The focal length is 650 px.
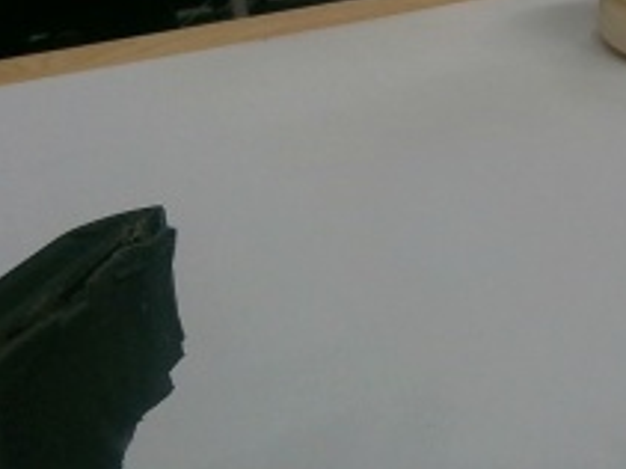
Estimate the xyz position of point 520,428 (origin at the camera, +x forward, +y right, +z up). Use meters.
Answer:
(0.189, 0.063, -0.059)

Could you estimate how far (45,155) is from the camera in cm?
34.8

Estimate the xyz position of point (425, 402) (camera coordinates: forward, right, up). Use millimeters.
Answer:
(202, 36, -53)

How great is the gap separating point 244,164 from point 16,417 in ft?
0.85

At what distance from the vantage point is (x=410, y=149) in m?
0.32

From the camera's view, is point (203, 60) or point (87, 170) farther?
point (203, 60)

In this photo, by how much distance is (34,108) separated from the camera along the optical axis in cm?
39.0

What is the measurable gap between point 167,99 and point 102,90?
44 millimetres

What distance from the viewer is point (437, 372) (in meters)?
0.21

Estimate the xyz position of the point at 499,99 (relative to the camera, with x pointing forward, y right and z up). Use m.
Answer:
(0.344, 0.104, 0.075)

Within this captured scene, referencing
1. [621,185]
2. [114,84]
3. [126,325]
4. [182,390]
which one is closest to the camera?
[126,325]

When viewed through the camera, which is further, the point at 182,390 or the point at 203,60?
the point at 203,60

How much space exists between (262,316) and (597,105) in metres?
0.22

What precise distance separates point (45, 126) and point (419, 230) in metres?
0.22

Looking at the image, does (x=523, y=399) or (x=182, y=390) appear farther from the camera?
(x=182, y=390)

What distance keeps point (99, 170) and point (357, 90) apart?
14.1 centimetres

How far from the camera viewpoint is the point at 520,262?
0.24 meters

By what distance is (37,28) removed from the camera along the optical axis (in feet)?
6.12

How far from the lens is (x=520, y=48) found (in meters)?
0.39

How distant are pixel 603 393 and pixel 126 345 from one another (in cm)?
16.4

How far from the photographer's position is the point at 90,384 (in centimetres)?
7.6

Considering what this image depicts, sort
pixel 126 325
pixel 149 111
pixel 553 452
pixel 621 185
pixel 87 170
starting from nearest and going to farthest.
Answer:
1. pixel 126 325
2. pixel 553 452
3. pixel 621 185
4. pixel 87 170
5. pixel 149 111

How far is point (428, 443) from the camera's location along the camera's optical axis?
19.1 centimetres
